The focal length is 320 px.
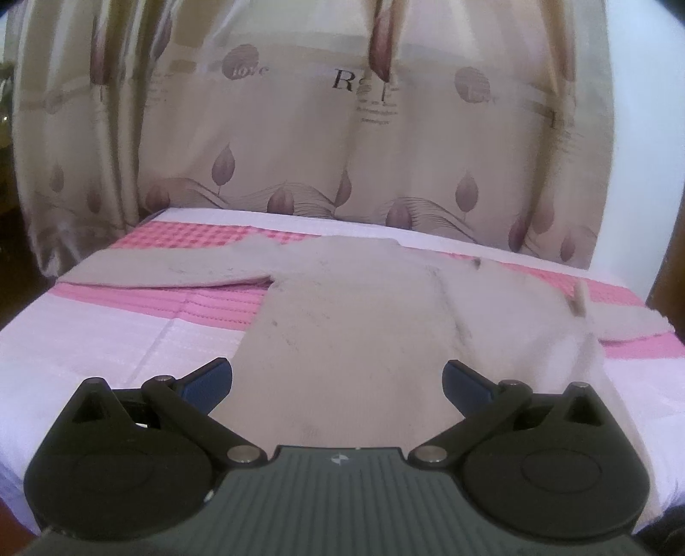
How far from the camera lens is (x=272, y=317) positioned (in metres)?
0.35

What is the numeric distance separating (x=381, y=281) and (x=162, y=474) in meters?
0.41

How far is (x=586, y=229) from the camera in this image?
62.7cm

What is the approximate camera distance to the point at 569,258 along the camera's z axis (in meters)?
0.67

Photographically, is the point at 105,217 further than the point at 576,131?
Yes

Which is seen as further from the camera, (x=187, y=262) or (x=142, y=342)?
(x=187, y=262)

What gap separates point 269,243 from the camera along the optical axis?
506 millimetres

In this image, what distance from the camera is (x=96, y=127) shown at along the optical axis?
50.4 cm

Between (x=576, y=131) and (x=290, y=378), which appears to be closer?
(x=290, y=378)

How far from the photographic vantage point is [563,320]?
1.337 feet

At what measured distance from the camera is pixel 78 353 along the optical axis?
255 millimetres

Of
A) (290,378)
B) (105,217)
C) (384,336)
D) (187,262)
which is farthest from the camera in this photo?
(105,217)

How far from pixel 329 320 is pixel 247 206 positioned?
0.45 meters

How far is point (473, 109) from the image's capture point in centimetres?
54.4

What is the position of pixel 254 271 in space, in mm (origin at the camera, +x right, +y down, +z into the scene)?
(-117, -24, 430)

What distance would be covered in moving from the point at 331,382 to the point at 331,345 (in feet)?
0.16

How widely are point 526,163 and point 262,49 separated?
61.7 cm

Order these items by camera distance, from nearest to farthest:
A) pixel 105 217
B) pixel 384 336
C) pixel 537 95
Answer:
pixel 384 336, pixel 537 95, pixel 105 217

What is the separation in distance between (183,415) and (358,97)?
0.62 metres

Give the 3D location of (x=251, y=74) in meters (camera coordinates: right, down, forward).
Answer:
(-0.187, -0.452, 0.548)

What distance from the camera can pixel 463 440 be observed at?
0.213 feet

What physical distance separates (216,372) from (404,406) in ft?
0.62

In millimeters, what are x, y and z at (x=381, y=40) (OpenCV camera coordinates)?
(76, -450, 452)
